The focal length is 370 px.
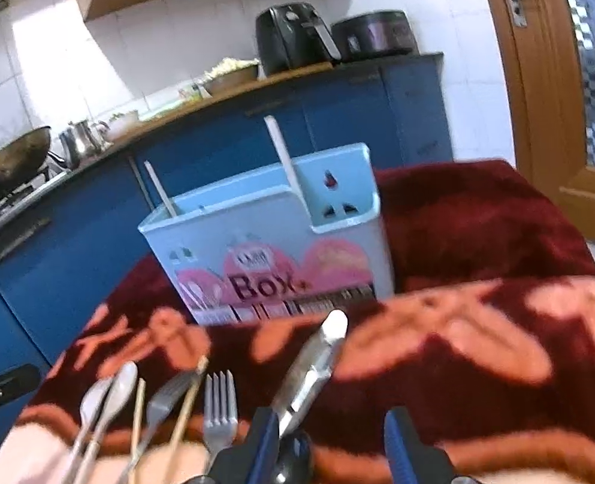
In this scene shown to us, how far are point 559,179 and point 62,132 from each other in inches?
68.73

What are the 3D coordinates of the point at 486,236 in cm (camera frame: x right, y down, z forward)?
(16.9, -1.1, 30.3)

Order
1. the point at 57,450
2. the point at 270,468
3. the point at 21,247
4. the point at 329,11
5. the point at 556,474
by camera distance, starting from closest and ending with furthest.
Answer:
the point at 270,468
the point at 556,474
the point at 57,450
the point at 21,247
the point at 329,11

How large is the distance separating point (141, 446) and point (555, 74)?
1.51 m

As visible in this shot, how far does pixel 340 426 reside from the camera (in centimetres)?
17.8

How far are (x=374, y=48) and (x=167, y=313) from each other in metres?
1.28

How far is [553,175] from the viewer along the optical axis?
1.19 meters

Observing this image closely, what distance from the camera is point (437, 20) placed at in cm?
123.9

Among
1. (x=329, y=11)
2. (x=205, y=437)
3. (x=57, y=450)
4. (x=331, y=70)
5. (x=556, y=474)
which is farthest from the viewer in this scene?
(x=329, y=11)

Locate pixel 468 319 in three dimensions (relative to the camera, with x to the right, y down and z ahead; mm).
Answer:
(112, 48, 218)

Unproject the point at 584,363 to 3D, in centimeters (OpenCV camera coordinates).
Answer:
(16.3, 6.0, 15.4)

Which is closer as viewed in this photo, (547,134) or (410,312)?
(410,312)

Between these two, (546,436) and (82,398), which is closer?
(546,436)

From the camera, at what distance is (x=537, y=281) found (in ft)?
0.73

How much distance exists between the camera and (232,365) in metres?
0.26

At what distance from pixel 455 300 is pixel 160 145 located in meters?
0.71

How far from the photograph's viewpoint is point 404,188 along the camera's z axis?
0.47 metres

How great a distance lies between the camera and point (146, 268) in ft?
1.67

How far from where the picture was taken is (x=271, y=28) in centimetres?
114.3

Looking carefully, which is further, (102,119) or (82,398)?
(102,119)

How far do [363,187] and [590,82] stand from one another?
4.158ft

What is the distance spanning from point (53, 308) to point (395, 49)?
54.27 inches

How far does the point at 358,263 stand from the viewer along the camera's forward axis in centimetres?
26.5
